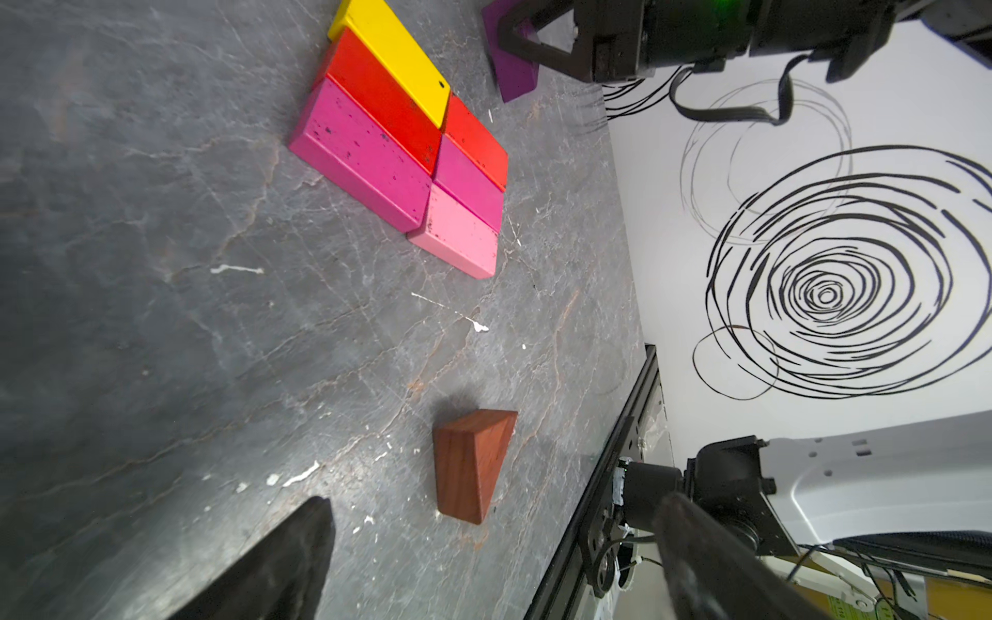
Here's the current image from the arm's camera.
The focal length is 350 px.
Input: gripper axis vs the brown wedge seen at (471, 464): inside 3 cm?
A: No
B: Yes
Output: A: No
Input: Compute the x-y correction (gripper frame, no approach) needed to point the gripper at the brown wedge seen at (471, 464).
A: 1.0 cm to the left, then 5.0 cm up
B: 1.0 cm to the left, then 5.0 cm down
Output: B: 1.0 cm to the left, then 5.0 cm down
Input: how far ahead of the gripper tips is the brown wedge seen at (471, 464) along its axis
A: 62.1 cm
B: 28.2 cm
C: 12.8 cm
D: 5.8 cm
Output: D: 5.8 cm
